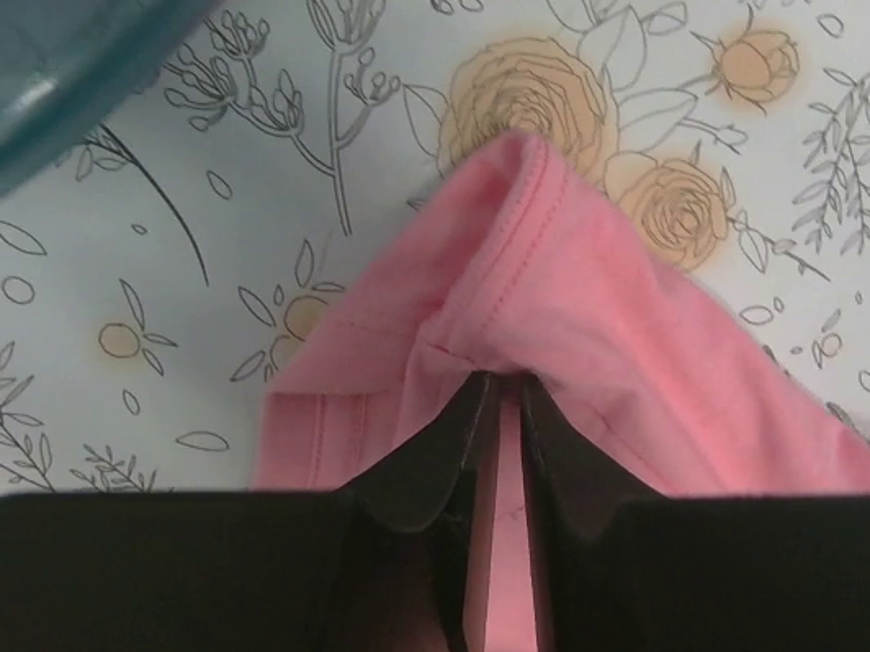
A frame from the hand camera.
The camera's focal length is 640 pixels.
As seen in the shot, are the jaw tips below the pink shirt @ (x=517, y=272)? yes
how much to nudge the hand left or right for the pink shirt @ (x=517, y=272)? 0.3 cm right
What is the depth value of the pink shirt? approx. 14.2 cm
